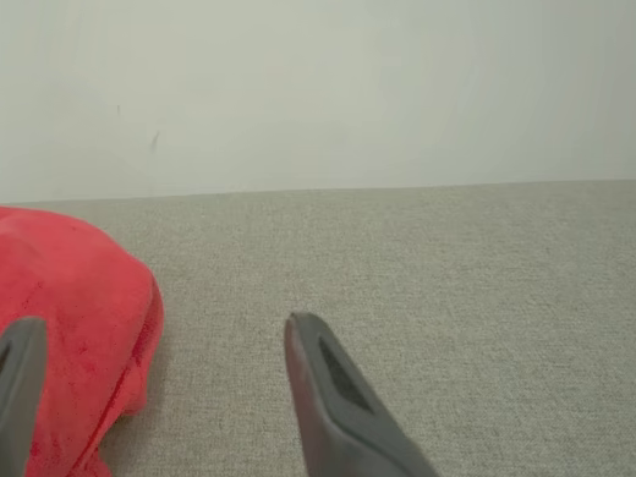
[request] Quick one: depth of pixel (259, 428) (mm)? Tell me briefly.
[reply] The camera is separated from pixel (259, 428) by 232mm.
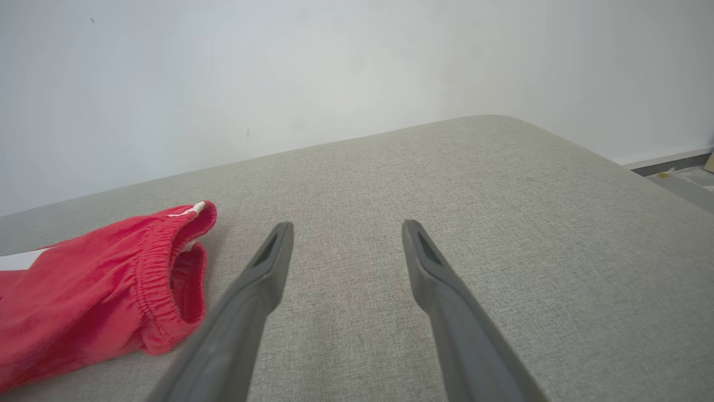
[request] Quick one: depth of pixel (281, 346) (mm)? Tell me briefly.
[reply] The camera is separated from pixel (281, 346) by 171mm.
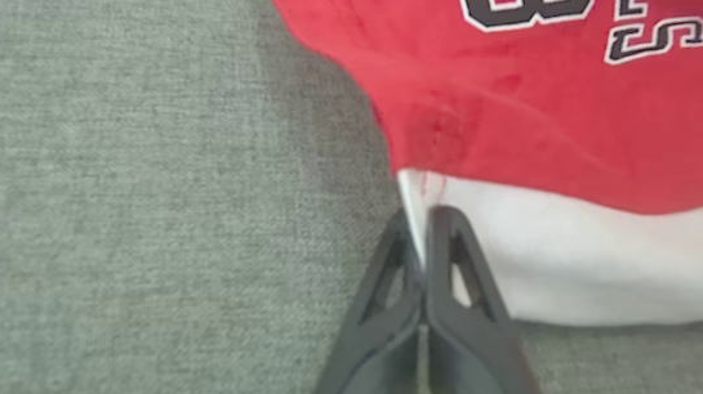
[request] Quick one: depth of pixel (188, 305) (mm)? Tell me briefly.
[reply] The camera is separated from pixel (188, 305) by 115mm.
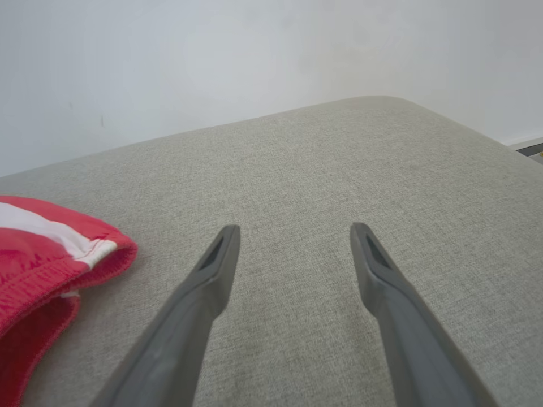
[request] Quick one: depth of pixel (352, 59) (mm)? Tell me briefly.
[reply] The camera is separated from pixel (352, 59) by 549mm.
